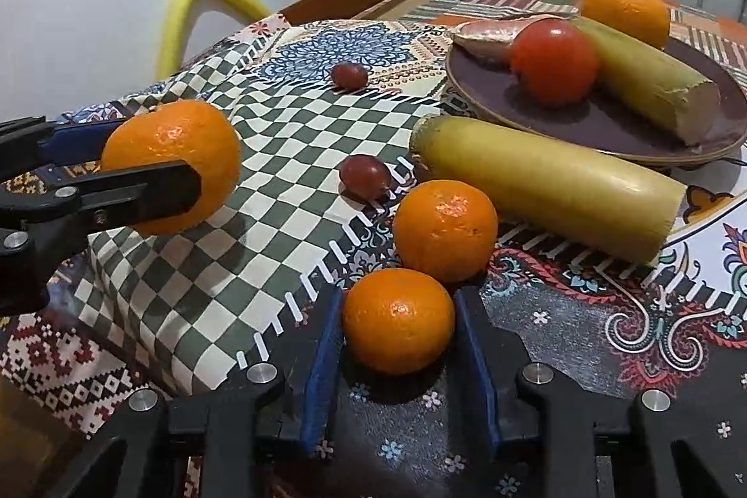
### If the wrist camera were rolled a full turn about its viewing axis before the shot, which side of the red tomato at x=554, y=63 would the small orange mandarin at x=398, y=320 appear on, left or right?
Left.

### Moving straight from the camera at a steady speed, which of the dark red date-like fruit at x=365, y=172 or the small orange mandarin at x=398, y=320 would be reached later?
The dark red date-like fruit.

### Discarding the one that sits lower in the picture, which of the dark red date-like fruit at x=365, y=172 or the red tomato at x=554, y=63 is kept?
The red tomato.

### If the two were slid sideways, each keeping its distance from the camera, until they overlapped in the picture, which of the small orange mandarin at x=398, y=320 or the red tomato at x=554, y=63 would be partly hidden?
The red tomato.

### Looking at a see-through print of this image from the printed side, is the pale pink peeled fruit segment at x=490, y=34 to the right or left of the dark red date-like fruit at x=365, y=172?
Right.

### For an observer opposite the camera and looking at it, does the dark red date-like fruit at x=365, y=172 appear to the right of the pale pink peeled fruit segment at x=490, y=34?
Yes.

